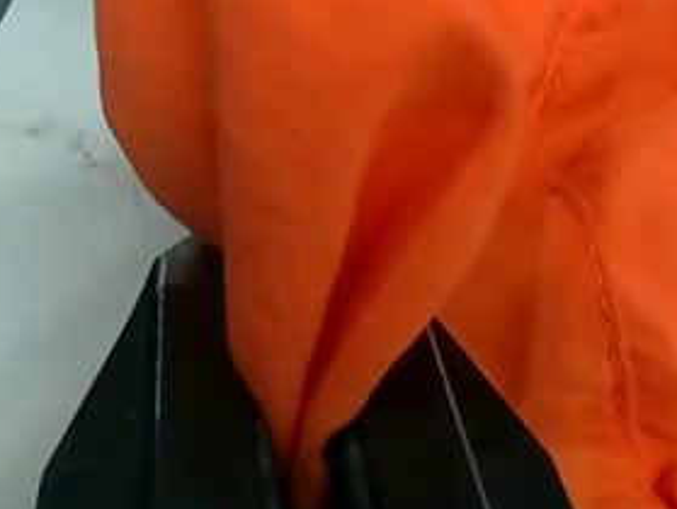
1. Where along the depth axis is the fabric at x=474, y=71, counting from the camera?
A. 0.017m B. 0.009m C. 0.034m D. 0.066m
D
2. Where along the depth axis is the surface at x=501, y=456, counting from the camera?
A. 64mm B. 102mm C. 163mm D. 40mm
A
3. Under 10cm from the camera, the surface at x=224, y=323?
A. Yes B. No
A
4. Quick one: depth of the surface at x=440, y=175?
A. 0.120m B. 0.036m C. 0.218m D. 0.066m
D
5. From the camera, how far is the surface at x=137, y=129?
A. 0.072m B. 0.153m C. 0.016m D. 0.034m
A
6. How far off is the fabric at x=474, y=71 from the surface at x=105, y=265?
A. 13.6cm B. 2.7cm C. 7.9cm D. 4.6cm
A
